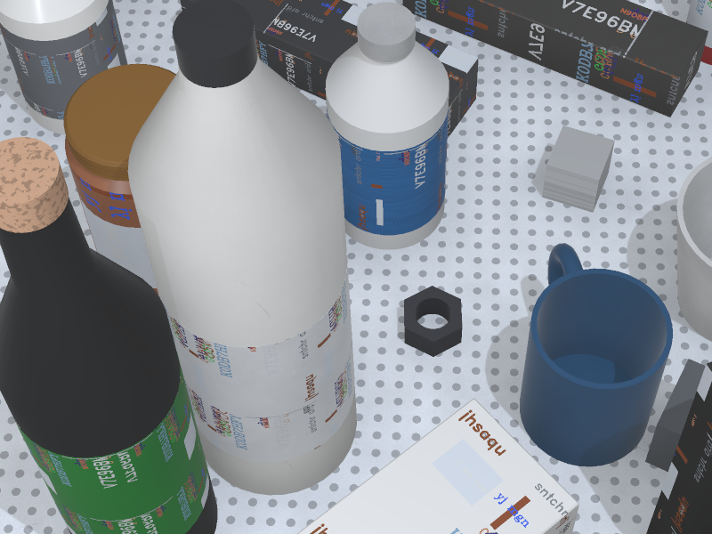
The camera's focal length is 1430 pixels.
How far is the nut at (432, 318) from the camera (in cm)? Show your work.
True size ~ 4.0 cm
Endpoints: (432, 286), (432, 356)
Apparent size = 356 - 286 = 70 px
Distance = focal length * true size / apparent size = 1430 * 4.0 / 70 = 81.7 cm
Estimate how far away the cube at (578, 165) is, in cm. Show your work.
True size ~ 4.4 cm
Endpoints: (566, 204), (588, 133)
Apparent size = sqrt((588 - 566)**2 + (204 - 133)**2) = 74 px
Distance = focal length * true size / apparent size = 1430 * 4.4 / 74 = 85.0 cm
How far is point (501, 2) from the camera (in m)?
0.900
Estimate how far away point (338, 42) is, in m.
0.881
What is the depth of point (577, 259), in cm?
74.5
